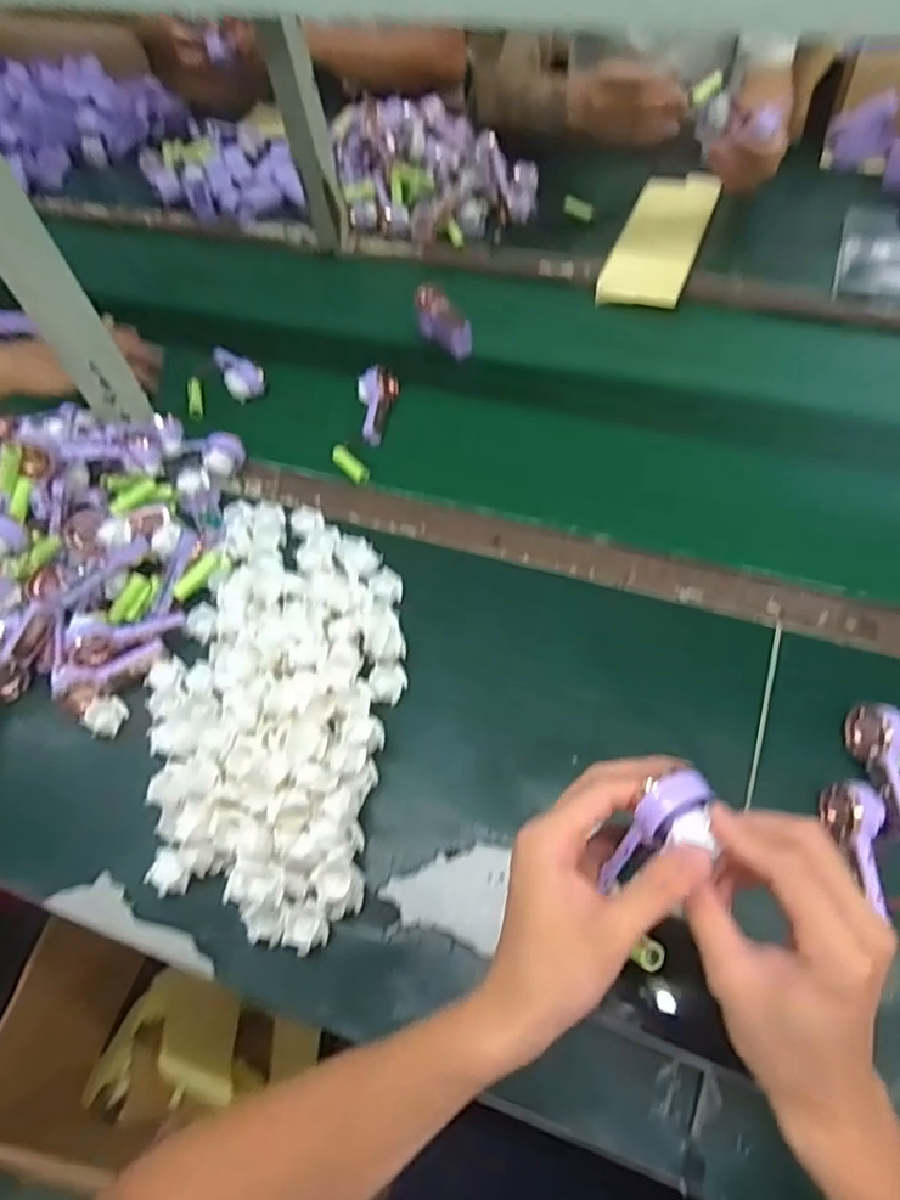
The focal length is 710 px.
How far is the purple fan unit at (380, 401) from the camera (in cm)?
78.8
